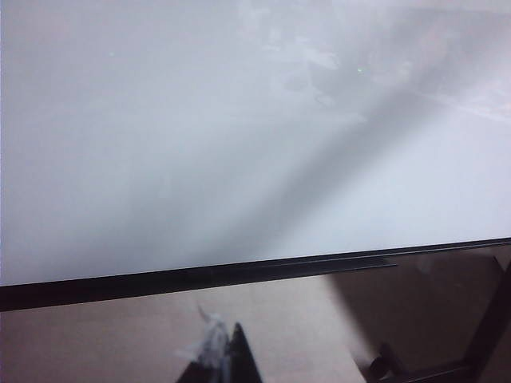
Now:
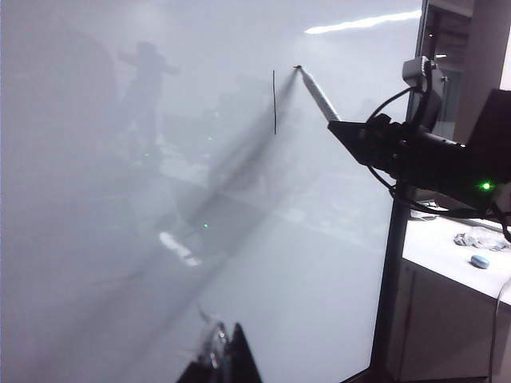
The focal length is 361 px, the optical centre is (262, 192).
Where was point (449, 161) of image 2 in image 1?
moved
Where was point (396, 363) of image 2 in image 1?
out of view
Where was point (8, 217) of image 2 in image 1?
out of view
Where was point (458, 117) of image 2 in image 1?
out of view
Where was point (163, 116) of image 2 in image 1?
out of view
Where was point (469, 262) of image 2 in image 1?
out of view
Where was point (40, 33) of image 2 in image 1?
out of view
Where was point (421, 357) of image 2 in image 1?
out of view
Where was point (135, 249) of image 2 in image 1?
out of view
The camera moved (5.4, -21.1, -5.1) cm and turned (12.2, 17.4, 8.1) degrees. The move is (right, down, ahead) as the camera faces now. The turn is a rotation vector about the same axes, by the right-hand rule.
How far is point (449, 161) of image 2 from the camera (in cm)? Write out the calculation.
Same point in image 1: it moved, so can't triangulate
Depth ≈ 35.8 cm
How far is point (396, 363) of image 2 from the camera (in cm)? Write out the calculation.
Same point in image 1: out of view, so can't triangulate
Depth ≈ 165.5 cm
